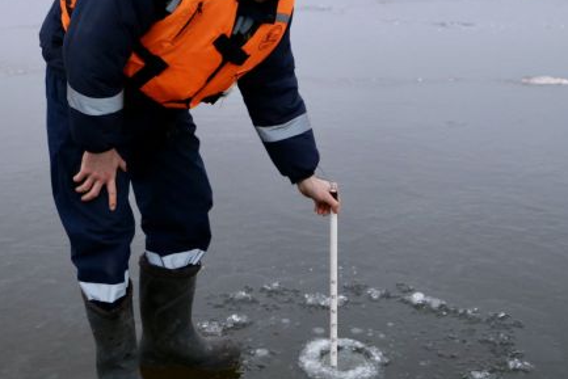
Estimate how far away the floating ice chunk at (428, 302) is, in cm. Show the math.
Edges: (406, 295), (444, 307)
True size ~ 20.6 cm
Size in the image = sqrt((444 - 406)**2 + (307 - 295)**2) = 40 px
Focal length ~ 770 px
Depth = focal length * true size / size in the image = 770 * 20.6 / 40 = 396.6 cm
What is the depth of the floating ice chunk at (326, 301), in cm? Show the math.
Edges: (303, 298), (348, 302)
True size ~ 23.8 cm
Size in the image = sqrt((348 - 303)**2 + (302 - 298)**2) = 45 px
Depth = focal length * true size / size in the image = 770 * 23.8 / 45 = 407.2 cm
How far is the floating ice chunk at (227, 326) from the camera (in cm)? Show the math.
Edges: (200, 331), (251, 321)
True size ~ 26.0 cm
Size in the image = sqrt((251 - 200)**2 + (331 - 321)**2) = 52 px
Depth = focal length * true size / size in the image = 770 * 26.0 / 52 = 385.0 cm
